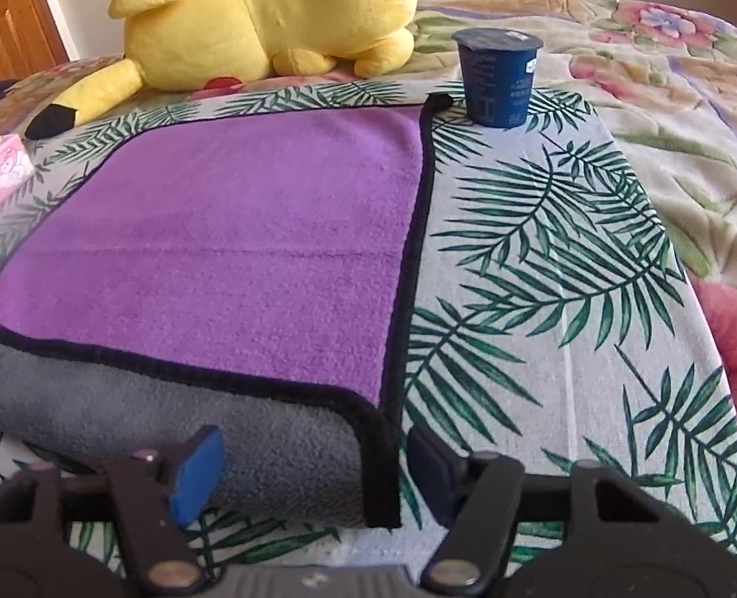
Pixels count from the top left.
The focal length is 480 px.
1. Distance from camera to the dark blue cup located at column 498, row 77: does it exceed 70 centimetres? Write 1 for yes and 0 for no.
0
2. Give the depth of the spot at column 651, row 97 relative to the camera. Use centimetres. Digits only.
40.3
3. Out of the spot at column 113, row 141 and the spot at column 439, row 307, which is closer in?
spot at column 439, row 307
4. How far off is the spot at column 187, row 42 from whoever took this picture? Use centimetres. Digits only.
45.4
5. Is the spot at column 46, row 92 farther from the camera than the spot at column 595, row 124, or is it the other way around?
spot at column 46, row 92
6. How far does the camera sit from the spot at column 440, row 99? Use centimetres. Digits only.
35.3
7. what's the real distance the spot at column 440, row 99 to the dark blue cup located at column 498, row 77
Use centimetres. Digits only.
6.7
